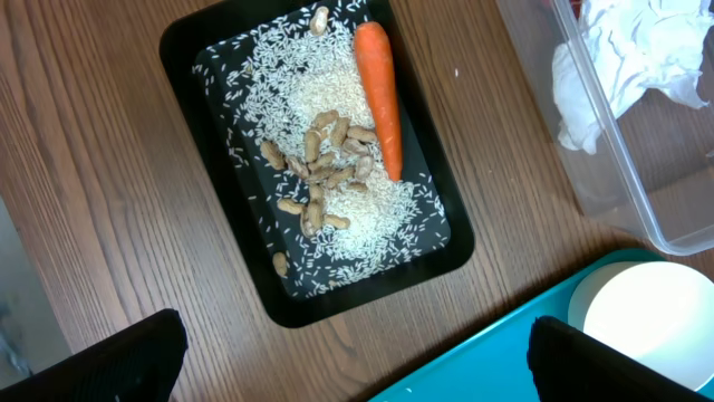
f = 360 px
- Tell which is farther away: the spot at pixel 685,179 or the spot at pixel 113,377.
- the spot at pixel 685,179
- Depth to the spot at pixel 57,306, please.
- around 34.4 centimetres
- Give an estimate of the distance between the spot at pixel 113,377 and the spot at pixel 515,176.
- around 33.3 centimetres
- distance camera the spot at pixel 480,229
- around 33.8 centimetres
